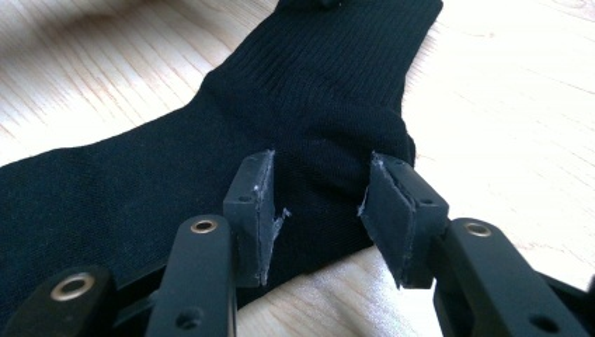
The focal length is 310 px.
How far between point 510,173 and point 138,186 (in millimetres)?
140

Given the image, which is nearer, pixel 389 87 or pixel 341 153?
pixel 341 153

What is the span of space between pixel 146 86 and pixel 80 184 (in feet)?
0.197

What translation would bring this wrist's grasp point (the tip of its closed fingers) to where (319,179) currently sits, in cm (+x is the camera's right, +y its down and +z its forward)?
(-0.2, -0.3, -1.3)

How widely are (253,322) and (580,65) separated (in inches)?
7.83

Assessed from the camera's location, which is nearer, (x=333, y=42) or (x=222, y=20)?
(x=333, y=42)

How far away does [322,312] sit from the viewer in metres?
0.094

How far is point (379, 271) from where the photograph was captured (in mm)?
101

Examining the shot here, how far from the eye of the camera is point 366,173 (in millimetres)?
99

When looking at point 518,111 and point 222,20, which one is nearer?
point 518,111

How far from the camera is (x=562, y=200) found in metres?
0.117

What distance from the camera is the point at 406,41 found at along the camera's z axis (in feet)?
0.489

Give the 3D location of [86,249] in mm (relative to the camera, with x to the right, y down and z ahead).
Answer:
(-62, 24, 89)

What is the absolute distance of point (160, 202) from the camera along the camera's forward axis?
97 mm

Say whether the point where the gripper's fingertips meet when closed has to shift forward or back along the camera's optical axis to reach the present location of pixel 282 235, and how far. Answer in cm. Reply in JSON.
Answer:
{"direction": "back", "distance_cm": 2.0}

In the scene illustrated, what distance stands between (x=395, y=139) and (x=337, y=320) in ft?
0.201

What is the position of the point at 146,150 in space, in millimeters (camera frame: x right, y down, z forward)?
(-52, -6, 105)

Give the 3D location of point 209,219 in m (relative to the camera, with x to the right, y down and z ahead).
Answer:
(-0.020, 0.012, 0.069)

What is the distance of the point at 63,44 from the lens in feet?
0.497

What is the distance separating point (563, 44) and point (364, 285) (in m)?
0.175

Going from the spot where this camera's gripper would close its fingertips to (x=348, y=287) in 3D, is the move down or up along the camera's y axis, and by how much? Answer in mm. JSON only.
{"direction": "down", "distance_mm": 32}

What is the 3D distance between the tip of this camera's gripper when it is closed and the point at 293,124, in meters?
0.025

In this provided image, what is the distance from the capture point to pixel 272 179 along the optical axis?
0.092 metres

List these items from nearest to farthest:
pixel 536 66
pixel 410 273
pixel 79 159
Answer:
pixel 410 273, pixel 79 159, pixel 536 66

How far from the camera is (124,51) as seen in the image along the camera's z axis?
0.150m

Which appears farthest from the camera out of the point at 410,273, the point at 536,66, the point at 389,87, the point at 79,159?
the point at 536,66

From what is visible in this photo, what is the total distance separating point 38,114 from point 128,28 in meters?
0.062
